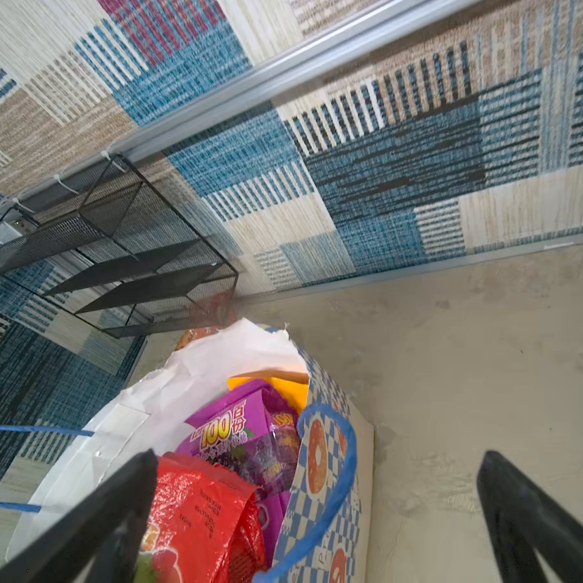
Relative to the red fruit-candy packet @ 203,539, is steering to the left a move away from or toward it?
Toward.
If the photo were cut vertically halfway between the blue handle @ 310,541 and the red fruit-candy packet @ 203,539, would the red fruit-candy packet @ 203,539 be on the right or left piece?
Left.
